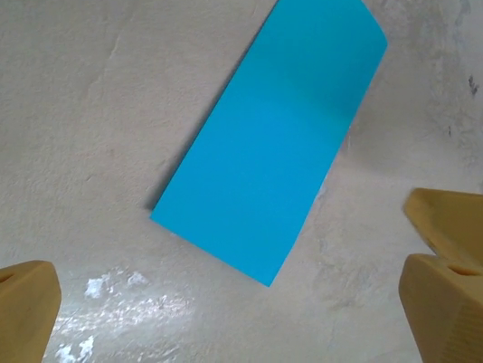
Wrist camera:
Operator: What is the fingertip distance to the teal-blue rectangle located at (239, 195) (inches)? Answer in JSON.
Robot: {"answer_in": 4.3}
